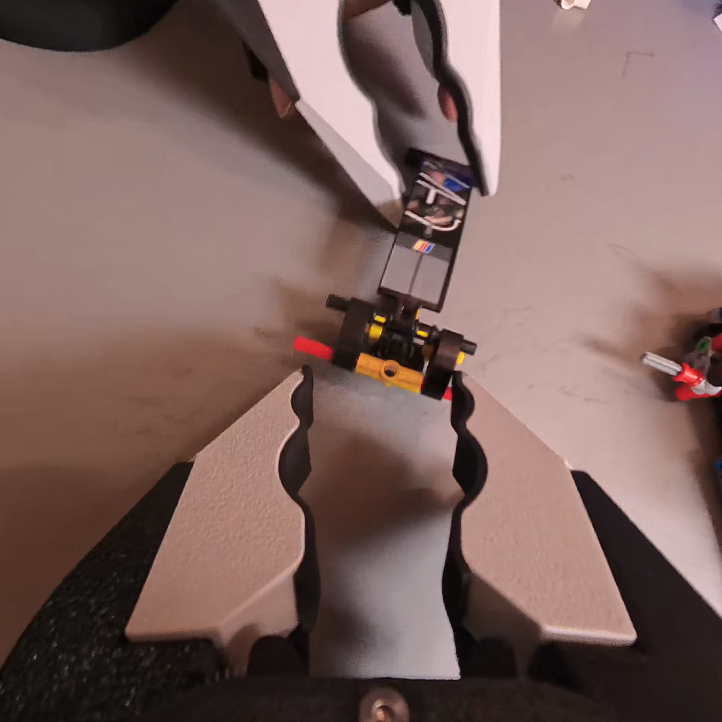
From the camera, how far is the surface at (602, 437)?
Answer:
About 6.6 inches
What's the length of the vector from the surface at (602, 437) to the surface at (75, 118)?
Answer:
About 10.3 inches
What is the direct line distance between the surface at (194, 376) and the surface at (217, 424)?
Answer:
About 0.8 inches
What's the distance from my viewpoint to the surface at (139, 14)?
Answer:
About 8.9 inches
The surface at (75, 118) is how far from the camera?
Answer:
About 8.2 inches
How far would I have to move to get from the surface at (139, 14) to the surface at (695, 197) in a straight line?
Answer:
About 11.0 inches
